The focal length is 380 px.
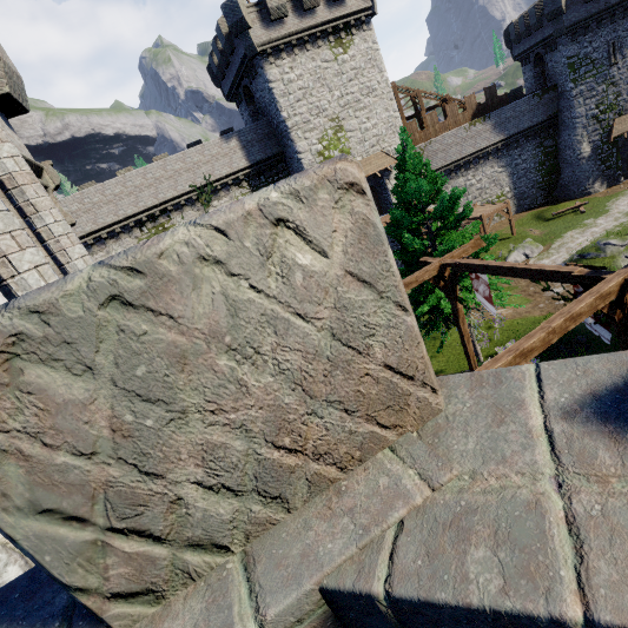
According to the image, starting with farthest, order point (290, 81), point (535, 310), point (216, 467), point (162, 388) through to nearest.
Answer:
point (290, 81), point (535, 310), point (216, 467), point (162, 388)

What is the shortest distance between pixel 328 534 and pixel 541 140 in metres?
45.2

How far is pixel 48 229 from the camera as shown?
24.7 feet

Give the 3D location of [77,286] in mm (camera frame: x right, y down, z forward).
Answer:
(-576, -63, 971)

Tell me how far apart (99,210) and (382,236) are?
31667mm

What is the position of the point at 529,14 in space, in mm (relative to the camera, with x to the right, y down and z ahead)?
(19363, -26666, 33806)

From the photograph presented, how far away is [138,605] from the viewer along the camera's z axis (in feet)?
3.80

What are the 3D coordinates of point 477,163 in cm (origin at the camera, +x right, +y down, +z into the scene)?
(1599, -1457, 3635)

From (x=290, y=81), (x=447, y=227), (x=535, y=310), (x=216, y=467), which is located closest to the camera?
(x=216, y=467)

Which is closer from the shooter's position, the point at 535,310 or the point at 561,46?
the point at 535,310

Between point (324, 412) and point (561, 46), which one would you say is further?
point (561, 46)

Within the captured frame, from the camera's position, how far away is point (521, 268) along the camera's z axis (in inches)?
377

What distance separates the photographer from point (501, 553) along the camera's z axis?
895 mm

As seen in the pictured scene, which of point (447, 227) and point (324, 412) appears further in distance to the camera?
point (447, 227)

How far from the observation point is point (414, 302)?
17848mm

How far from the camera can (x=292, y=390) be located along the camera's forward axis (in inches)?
47.5

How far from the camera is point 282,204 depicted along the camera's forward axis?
109 cm

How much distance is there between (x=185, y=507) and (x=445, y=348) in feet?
68.9

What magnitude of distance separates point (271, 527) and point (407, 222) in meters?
15.3

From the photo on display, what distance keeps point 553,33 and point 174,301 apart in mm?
43920

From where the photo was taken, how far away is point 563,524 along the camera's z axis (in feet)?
2.92

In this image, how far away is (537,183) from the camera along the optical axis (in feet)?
123

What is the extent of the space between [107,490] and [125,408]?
0.25 metres
